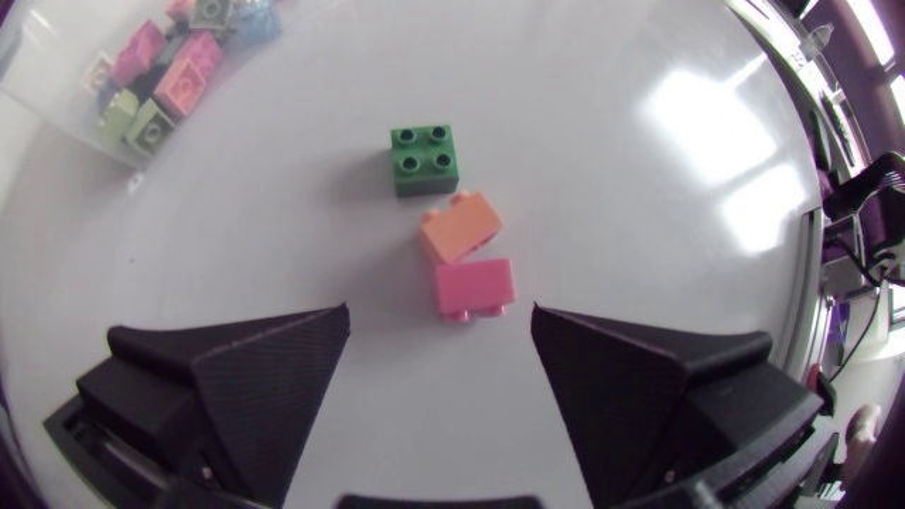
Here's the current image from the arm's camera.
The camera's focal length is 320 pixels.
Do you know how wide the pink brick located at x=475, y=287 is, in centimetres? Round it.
approx. 2 cm
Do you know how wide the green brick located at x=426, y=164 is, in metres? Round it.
approx. 0.03 m
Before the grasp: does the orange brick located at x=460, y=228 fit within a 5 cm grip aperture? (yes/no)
yes
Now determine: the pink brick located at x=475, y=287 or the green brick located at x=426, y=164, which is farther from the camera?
the green brick
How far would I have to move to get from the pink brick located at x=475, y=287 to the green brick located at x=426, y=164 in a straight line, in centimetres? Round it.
approx. 6 cm
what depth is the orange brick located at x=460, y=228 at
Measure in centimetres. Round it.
approx. 13 cm
